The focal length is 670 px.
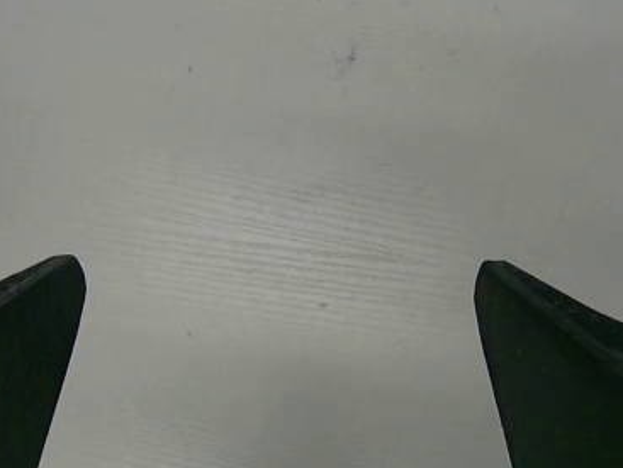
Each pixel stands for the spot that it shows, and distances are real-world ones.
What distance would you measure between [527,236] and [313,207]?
0.396 ft

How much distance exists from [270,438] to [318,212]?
12.4cm

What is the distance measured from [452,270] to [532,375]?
0.836 feet

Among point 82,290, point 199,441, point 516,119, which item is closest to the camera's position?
point 82,290

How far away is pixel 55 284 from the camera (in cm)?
13.1

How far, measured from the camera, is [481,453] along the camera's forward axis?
357 millimetres

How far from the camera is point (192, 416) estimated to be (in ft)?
1.181

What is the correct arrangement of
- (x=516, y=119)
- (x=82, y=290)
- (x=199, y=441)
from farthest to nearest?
1. (x=516, y=119)
2. (x=199, y=441)
3. (x=82, y=290)

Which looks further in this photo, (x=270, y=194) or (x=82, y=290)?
(x=270, y=194)

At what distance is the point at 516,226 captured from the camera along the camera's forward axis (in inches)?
14.69

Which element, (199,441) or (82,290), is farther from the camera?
(199,441)

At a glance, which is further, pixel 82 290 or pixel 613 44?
pixel 613 44

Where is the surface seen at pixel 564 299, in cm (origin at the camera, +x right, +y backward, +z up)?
(4.4, -11.7, -1.1)

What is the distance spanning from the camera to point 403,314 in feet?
1.204

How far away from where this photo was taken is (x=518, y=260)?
371mm

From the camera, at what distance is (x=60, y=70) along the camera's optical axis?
387mm

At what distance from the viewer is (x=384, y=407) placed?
0.361 m

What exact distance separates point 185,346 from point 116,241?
71 millimetres

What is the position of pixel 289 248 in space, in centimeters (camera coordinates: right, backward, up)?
(-1.2, -37.2, -0.8)

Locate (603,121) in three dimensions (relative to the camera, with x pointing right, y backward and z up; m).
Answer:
(0.169, -0.381, 0.065)

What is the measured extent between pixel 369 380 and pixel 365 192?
0.103 metres

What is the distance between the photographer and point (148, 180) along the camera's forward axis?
0.377m

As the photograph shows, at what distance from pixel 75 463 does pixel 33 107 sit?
202mm
